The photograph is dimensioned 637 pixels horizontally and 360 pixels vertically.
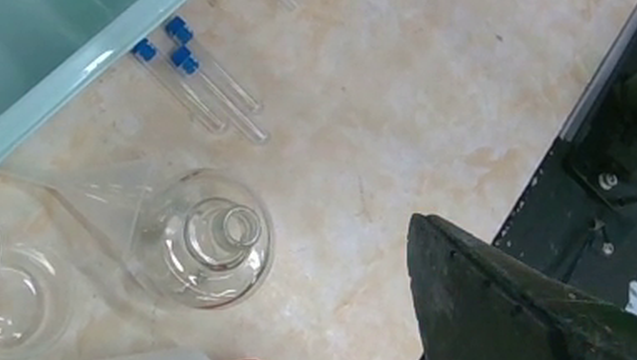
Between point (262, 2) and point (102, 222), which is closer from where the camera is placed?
point (102, 222)

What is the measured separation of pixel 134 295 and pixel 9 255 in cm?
7.6

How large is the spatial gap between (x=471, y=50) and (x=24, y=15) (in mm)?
342

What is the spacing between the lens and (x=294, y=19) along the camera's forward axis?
512 millimetres

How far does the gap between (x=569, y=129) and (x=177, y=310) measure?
0.360m

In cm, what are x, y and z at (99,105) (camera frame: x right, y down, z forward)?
(-13.5, -4.6, 42.9)

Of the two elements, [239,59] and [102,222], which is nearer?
[102,222]

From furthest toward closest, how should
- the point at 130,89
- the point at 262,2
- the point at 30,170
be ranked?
the point at 262,2 → the point at 130,89 → the point at 30,170

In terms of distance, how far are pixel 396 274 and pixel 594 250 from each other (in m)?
0.176

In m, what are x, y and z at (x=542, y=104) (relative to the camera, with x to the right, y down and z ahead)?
(0.175, -0.061, 0.608)

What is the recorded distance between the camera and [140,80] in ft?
1.462

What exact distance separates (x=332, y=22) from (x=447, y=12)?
0.107 m

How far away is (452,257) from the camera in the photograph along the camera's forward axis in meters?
0.128

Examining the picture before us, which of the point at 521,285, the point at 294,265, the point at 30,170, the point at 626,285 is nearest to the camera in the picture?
the point at 521,285

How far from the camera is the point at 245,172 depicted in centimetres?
46.9

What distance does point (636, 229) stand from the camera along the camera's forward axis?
2.020 ft

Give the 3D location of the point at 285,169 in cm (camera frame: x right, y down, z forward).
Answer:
(-2.3, -0.7, 48.3)

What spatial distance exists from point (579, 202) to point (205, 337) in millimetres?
321

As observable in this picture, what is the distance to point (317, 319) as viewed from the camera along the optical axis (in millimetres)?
470

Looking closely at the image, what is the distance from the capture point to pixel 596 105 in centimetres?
62.7

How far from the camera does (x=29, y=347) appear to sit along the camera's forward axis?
38.1 cm

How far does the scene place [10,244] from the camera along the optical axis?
38.7 centimetres

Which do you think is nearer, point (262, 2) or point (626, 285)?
point (262, 2)
